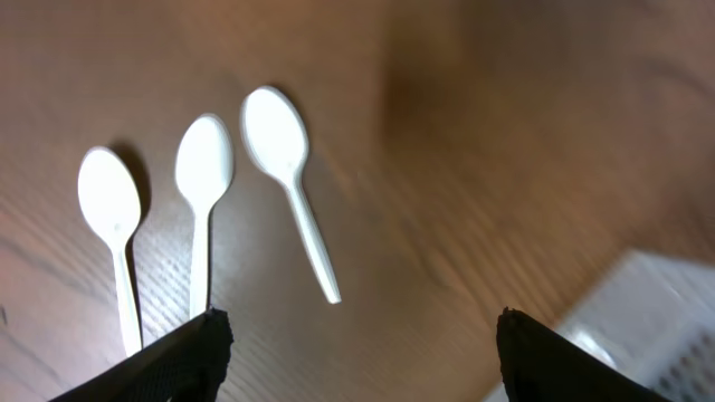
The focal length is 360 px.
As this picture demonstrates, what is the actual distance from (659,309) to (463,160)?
23.6 cm

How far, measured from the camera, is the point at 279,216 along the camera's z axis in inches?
10.72

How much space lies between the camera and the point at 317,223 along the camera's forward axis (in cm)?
27.7

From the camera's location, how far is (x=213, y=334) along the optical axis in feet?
0.29

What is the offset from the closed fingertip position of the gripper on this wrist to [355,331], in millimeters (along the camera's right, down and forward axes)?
(-3, 72, 200)

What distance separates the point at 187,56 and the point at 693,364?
469 mm

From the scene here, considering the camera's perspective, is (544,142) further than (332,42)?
Yes

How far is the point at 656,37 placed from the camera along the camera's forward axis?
0.29m

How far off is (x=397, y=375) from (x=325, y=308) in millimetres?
88

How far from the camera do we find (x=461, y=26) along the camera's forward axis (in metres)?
0.27

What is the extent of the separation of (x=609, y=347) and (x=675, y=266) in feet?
0.31

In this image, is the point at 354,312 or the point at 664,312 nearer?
the point at 354,312

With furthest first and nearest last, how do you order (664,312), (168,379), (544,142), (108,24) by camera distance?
1. (664,312)
2. (544,142)
3. (108,24)
4. (168,379)

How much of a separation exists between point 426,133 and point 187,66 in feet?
0.58

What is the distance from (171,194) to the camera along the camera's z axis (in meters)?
0.26

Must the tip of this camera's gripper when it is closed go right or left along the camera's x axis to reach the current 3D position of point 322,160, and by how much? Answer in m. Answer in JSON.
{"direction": "left", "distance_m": 0.027}

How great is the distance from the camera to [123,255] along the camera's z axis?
0.848 ft

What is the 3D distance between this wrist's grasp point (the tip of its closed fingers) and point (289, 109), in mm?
188

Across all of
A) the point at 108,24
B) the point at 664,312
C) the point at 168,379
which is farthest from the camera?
the point at 664,312

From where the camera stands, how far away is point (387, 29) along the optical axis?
0.26m

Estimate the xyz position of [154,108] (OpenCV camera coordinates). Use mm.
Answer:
(-142, -64, 249)

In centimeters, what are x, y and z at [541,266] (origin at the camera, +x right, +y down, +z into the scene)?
(15.5, 5.5, 30.9)

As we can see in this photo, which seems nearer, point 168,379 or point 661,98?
point 168,379

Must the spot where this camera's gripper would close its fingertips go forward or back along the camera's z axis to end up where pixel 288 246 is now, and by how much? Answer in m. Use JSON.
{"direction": "forward", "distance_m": 0.181}

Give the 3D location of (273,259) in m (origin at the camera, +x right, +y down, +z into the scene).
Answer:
(-0.066, 0.044, 0.276)

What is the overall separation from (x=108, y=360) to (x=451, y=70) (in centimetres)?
33.9

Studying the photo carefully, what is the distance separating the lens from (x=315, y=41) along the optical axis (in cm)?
25.7
